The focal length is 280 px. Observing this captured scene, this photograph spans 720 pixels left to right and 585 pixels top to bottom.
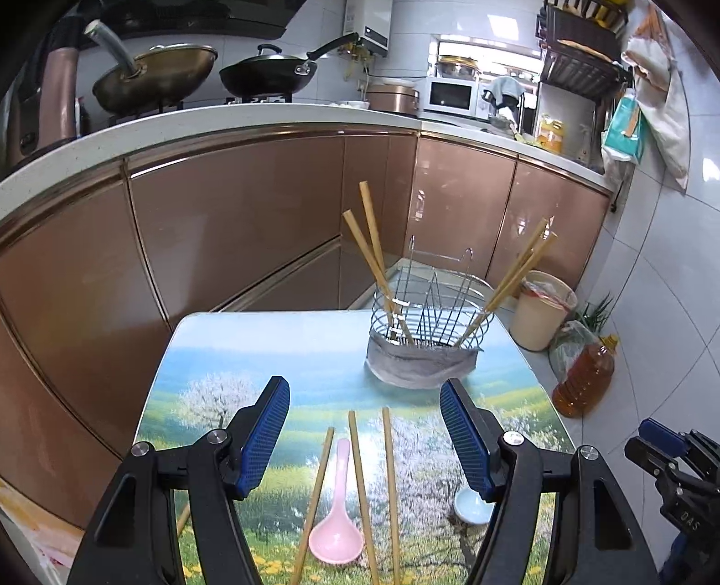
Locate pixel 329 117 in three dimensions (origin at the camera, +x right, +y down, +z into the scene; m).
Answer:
(-0.074, -0.425, 0.586)

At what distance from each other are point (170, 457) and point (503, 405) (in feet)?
1.30

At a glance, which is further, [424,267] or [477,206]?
[424,267]

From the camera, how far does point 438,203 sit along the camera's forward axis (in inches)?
48.62

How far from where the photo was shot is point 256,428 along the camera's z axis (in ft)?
0.26

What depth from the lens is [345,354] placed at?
40.7cm

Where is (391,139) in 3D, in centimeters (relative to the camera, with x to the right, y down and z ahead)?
(11.0, -55.9, 91.2)

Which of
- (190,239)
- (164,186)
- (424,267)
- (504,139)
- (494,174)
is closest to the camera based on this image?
(164,186)

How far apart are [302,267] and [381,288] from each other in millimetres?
459

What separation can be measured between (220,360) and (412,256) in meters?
1.21

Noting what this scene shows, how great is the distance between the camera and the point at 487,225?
115.9cm

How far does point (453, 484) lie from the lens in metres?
0.25

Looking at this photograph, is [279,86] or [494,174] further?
[494,174]

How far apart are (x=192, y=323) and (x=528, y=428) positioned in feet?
1.83

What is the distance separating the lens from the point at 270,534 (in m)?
0.19

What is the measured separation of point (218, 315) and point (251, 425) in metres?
0.43

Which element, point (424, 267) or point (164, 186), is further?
point (424, 267)

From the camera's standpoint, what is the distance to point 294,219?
25.34 inches

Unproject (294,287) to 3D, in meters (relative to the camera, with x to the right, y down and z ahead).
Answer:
(-0.172, -0.015, 0.732)

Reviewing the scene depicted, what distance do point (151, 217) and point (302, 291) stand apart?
48.3cm

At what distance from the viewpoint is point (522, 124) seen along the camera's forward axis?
116.6 centimetres

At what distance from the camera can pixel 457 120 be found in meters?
1.41

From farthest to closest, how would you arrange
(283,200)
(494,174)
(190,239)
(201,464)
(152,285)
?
(494,174)
(283,200)
(190,239)
(152,285)
(201,464)
